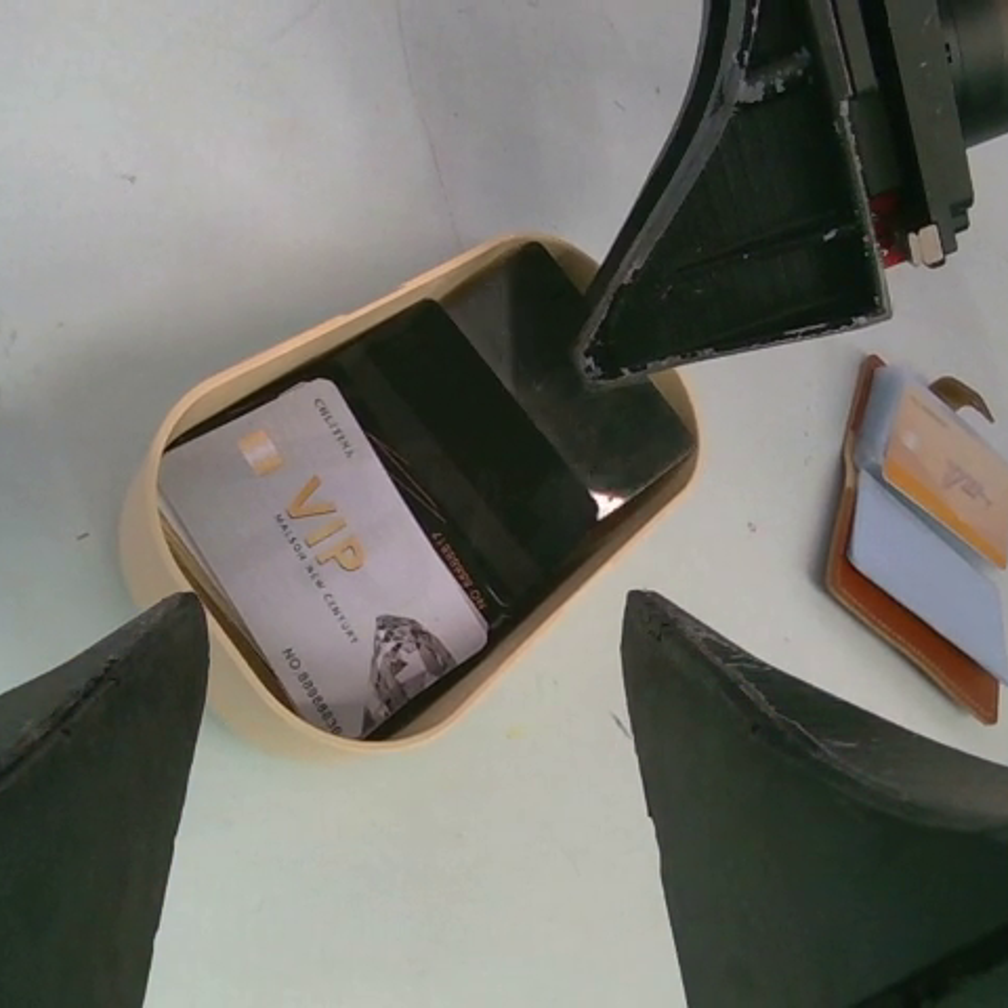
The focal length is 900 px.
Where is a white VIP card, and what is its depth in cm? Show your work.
Pixel: (303, 536)
Opposite edges: (231, 420), (408, 700)
Size in pixels = √((408 - 231)² + (700 - 420)²) = 331 px
True size ≈ 8.6 cm
Depth = focal length · true size / size in pixels = 900 · 8.6 / 331 = 23.4 cm
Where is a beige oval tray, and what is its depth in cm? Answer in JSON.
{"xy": [248, 704], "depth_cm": 20.8}
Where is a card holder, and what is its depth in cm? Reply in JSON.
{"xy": [952, 670], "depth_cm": 37.3}
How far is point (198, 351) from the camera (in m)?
0.27
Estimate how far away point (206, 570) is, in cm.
22.3
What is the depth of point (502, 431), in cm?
27.3
